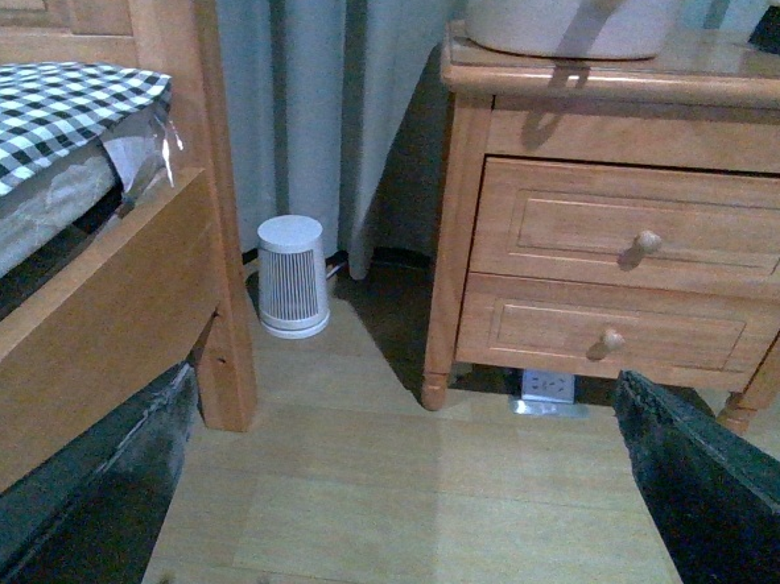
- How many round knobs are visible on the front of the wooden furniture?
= There are two round knobs.
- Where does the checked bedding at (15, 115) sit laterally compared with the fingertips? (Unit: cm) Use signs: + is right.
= -22.5
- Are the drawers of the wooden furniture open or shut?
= Shut
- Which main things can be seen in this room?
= Bed, wooden cabinet, curtain, small white slatted device, power socket
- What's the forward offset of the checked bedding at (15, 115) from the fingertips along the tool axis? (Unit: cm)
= 26.0
